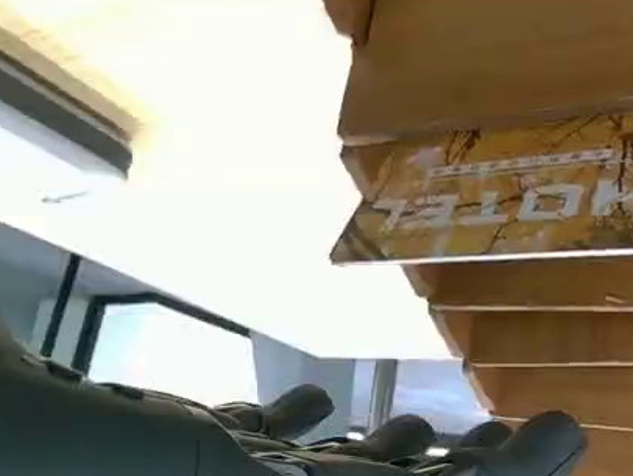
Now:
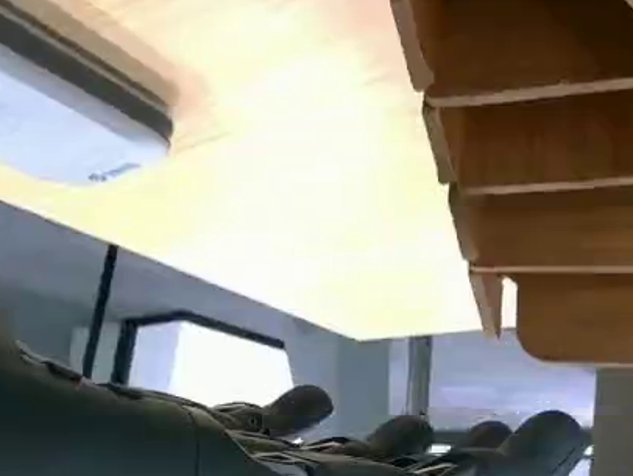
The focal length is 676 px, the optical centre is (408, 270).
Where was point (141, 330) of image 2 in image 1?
[109, 307]
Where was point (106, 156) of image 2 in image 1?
[60, 182]
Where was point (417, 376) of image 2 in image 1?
[381, 379]
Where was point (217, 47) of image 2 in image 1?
[180, 91]
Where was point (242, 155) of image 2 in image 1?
[205, 187]
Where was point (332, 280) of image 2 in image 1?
[294, 303]
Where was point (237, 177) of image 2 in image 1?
[200, 205]
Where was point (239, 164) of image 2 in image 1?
[201, 195]
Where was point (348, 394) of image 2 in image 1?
hidden
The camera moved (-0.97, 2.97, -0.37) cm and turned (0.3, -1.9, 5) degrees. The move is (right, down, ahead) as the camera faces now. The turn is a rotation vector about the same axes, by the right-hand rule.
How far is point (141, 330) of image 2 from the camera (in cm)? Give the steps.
Match in image 1: (109, 307)
Lens distortion: small
Without the rotation = (109, 307) rotated by (-0.3, 1.9, -5) degrees = (140, 335)
Disparity in y = 335 − 330 = 5 px, too small to triangulate
Depth by eye ≈ 365.4 cm
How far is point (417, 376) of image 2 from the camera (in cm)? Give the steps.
Match in image 1: (381, 379)
Lens distortion: small
Without the rotation = (381, 379) rotated by (-0.3, 1.9, -5) degrees = (413, 384)
Disparity in y = 384 − 376 = 8 px, too small to triangulate
Depth by eye ≈ 210.2 cm
